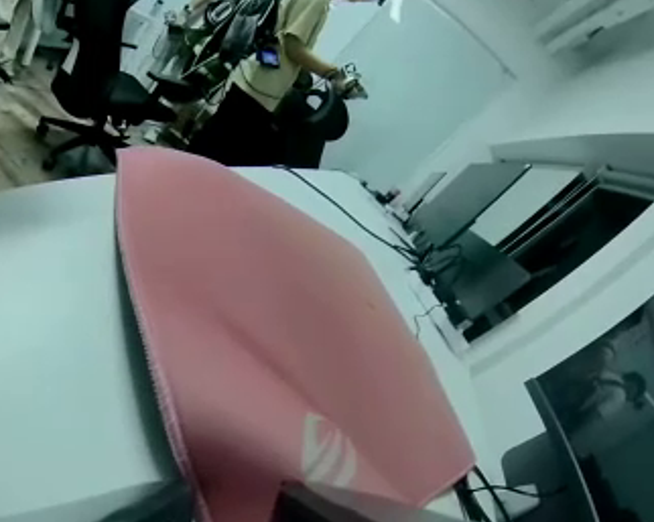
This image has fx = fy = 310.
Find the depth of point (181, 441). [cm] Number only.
9.8
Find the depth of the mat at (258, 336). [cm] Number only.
18.6
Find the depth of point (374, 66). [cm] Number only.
261.5
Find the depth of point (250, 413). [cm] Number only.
12.5
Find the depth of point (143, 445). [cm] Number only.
8.9
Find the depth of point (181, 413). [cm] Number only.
9.8
